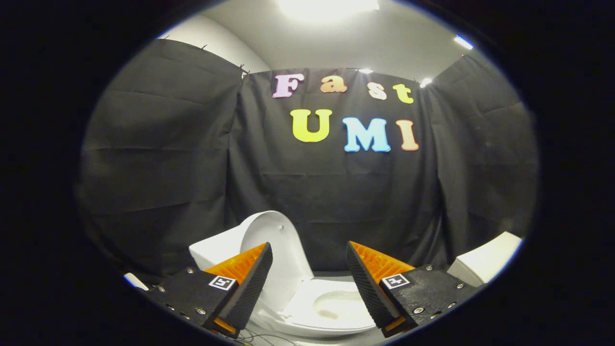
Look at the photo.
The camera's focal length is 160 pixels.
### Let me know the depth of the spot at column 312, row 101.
114.2 cm.

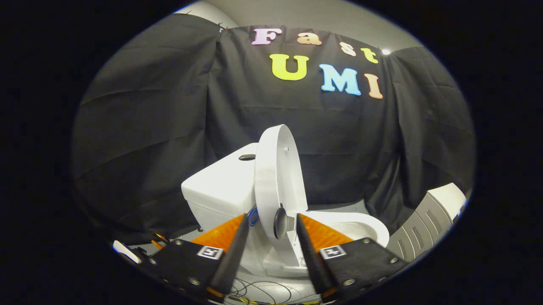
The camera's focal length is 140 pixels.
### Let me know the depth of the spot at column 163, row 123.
57.9 cm.

